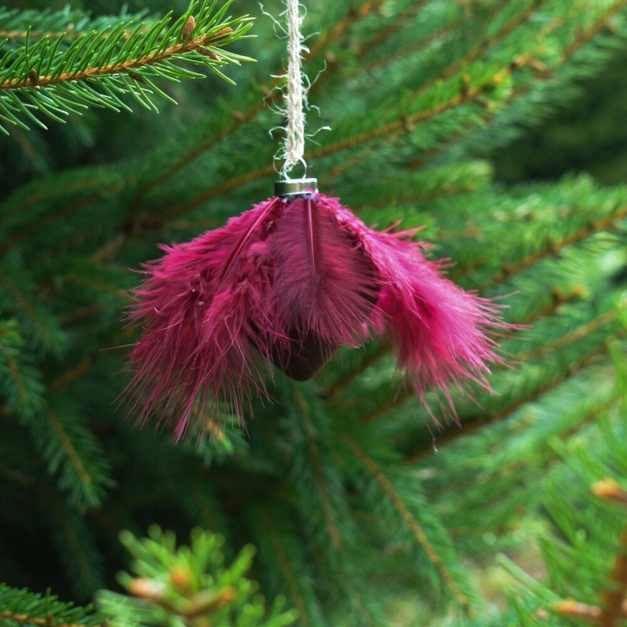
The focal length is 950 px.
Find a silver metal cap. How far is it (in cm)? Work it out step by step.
Location: (295, 187)
Opposite edges: (274, 189), (317, 184)
Span in the image = sqrt((317 - 274)^2 + (189 - 184)^2) = 43 px
Physical span: about 1.3 cm
Depth = focal length * physical span / span in the image = 950 * 1.3 / 43 = 28.7 cm
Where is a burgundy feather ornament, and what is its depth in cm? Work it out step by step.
Location: (295, 310)
Opposite edges: (136, 322), (490, 302)
Span in the image = sqrt((490 - 136)^2 + (322 - 302)^2) = 355 px
Physical span: about 10.6 cm
Depth = focal length * physical span / span in the image = 950 * 10.6 / 355 = 28.4 cm
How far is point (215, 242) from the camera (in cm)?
29.6
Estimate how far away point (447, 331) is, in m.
0.289
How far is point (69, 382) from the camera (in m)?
0.420
